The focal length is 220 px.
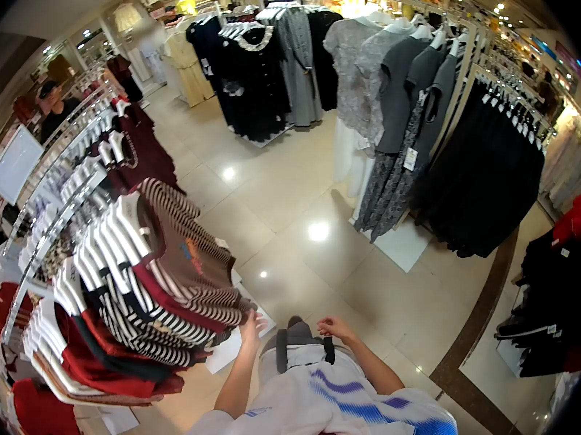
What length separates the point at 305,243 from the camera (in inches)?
66.08

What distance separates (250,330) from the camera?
1.755 feet

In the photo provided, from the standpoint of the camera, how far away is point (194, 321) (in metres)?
0.413

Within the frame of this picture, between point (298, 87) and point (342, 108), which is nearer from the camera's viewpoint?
point (342, 108)

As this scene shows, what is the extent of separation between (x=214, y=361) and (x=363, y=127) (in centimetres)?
175.2

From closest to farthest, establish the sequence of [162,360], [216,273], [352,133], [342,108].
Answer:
1. [162,360]
2. [216,273]
3. [342,108]
4. [352,133]

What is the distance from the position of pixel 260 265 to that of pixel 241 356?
1.180 m

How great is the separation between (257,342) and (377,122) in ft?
3.082

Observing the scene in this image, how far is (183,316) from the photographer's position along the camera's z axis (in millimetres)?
390

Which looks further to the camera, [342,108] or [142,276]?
[342,108]

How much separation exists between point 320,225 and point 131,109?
1.563 meters

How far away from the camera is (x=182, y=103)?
9.956ft

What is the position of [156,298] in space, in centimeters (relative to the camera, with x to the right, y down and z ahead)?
(-25.0, 15.2, 34.4)

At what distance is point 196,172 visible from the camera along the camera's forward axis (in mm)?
2293

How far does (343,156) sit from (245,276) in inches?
44.96

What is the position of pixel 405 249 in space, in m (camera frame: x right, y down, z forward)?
(0.886, 0.240, 1.542)

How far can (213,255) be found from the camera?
79.7cm

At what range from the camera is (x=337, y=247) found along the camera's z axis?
1.589 meters

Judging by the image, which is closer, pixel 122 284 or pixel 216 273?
pixel 122 284

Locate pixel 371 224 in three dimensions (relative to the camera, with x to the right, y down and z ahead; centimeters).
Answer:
(56.1, 4.9, 147.6)

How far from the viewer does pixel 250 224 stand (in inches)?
72.96

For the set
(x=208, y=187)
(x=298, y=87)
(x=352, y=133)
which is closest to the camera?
(x=352, y=133)

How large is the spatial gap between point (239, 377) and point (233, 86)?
200.9cm
